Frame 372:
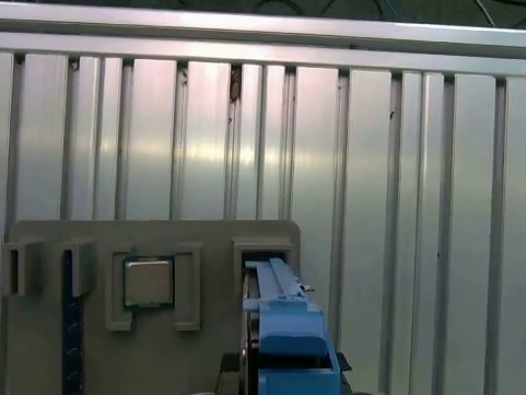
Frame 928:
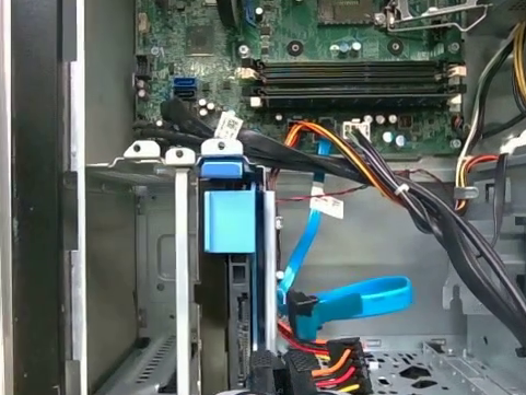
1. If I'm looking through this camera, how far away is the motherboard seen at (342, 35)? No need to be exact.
approx. 33 cm
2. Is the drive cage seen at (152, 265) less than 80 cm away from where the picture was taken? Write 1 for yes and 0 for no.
1
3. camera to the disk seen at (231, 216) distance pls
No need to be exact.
approx. 18 cm
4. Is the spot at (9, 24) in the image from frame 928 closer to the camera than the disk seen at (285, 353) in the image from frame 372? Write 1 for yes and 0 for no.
0
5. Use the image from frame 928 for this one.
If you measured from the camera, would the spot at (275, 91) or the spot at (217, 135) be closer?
the spot at (217, 135)
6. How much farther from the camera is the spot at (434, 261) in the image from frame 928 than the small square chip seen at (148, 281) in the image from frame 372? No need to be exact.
4 cm
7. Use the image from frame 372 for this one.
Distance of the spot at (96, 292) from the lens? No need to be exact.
approx. 30 cm
